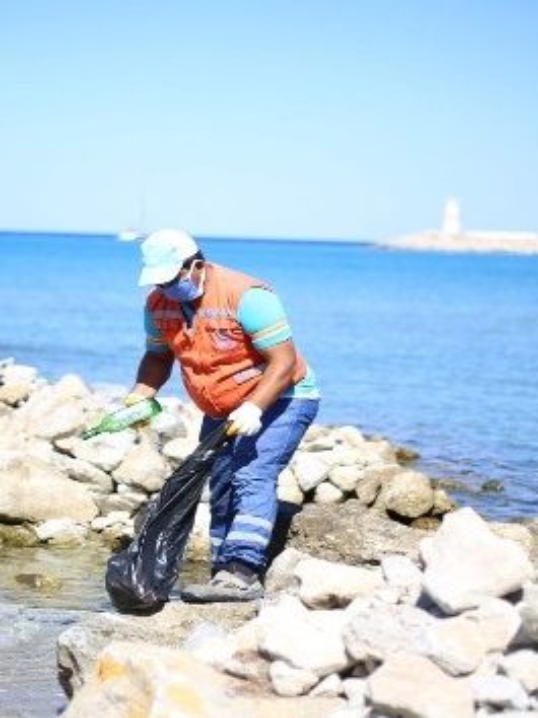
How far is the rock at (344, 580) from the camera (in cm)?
492.2
